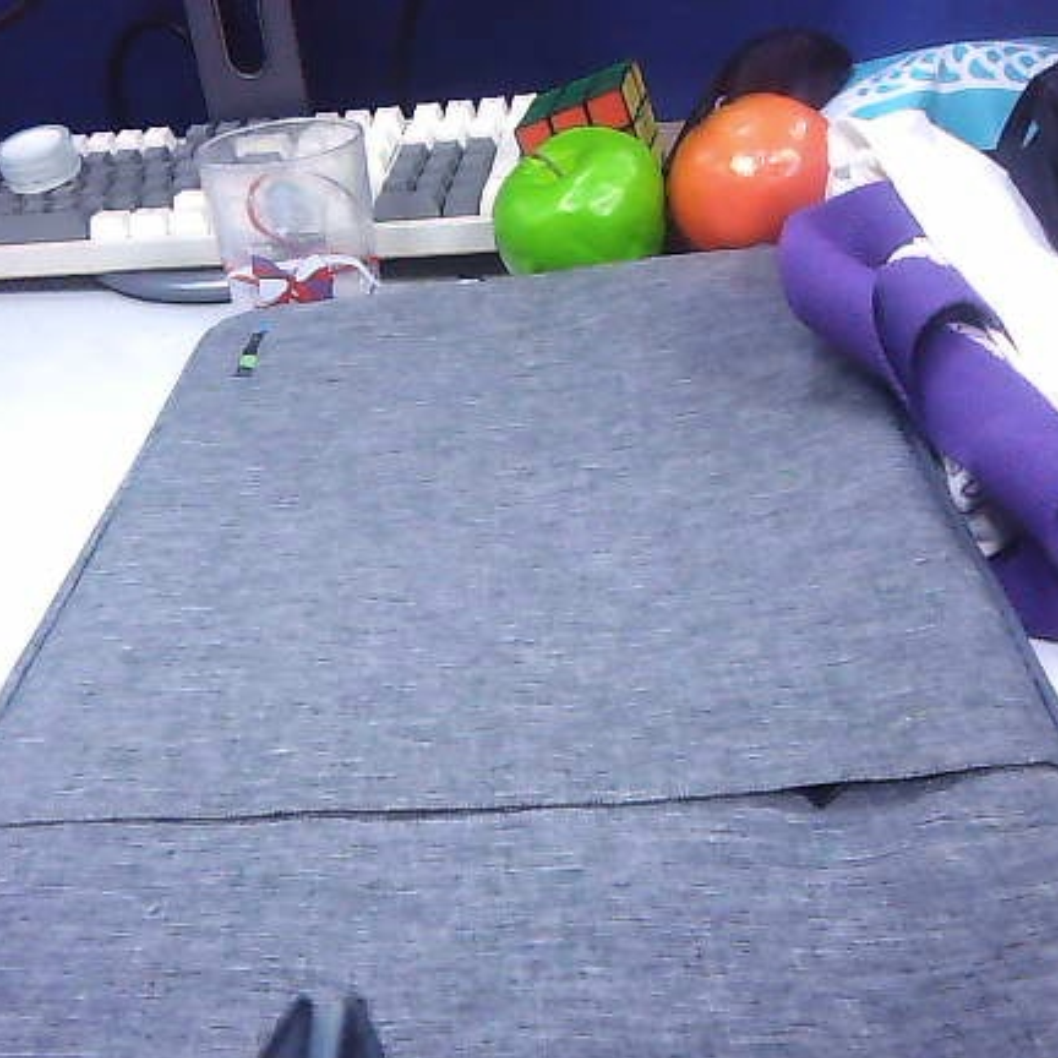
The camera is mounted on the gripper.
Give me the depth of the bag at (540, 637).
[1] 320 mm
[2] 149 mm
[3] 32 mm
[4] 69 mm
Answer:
[1] 320 mm
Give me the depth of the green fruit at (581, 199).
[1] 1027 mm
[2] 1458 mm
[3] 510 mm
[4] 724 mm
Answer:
[3] 510 mm
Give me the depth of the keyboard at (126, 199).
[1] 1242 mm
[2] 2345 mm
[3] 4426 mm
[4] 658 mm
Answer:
[4] 658 mm
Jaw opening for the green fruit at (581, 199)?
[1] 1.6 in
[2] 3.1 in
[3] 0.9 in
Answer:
[2] 3.1 in
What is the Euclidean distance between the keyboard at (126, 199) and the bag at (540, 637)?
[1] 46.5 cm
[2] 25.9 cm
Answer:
[1] 46.5 cm
